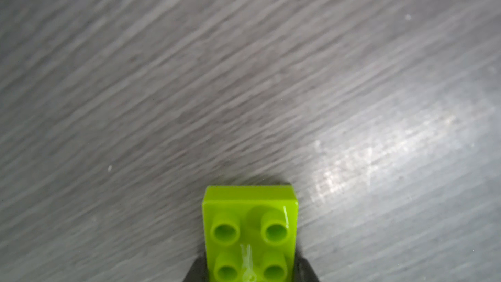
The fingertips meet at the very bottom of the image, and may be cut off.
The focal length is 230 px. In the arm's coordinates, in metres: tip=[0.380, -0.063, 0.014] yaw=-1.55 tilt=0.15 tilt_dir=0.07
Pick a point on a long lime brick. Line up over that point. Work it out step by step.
Long lime brick: at (251, 226)
Where the gripper would land: (246, 272)
Gap right in the picture ≈ 0.002 m
Gap up in the picture ≈ 0.029 m
Picture right, in the arm's axes = (cos(yaw), sin(yaw)) = (cos(-1.55), sin(-1.55)) = (0.021, -1.000)
Picture up, in the arm's axes = (-sin(yaw), cos(yaw)) = (1.000, 0.021)
Move = gap right · picture right + gap up · picture up = 0.002 · (0.021, -1.000) + 0.029 · (1.000, 0.021) = (0.029, -0.001) m
Goal = tip + move = (0.380, -0.063) + (0.029, -0.001) = (0.409, -0.064) m
Length of the move = √(0.029² + (-0.001)²) = 0.029 m
Lined up to begin with (within 0.02 m)? 0.029 ≥ 0.02, so no
